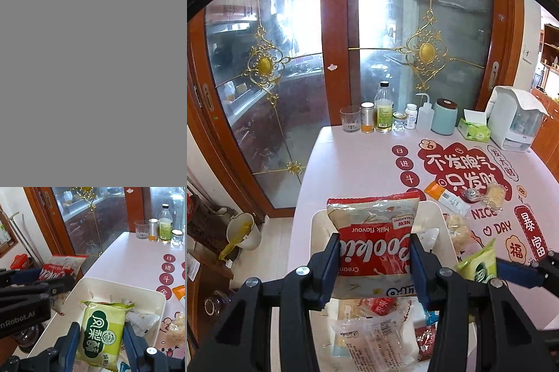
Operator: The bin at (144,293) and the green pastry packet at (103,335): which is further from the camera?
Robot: The bin.
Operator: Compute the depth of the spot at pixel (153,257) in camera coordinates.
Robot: 0.523 meters.
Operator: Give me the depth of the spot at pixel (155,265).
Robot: 0.487 meters.
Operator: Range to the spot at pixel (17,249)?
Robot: 1.284 meters.
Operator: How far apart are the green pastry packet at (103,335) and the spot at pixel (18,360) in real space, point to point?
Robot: 0.070 meters.
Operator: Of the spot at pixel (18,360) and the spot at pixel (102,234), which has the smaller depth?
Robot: The spot at pixel (18,360).
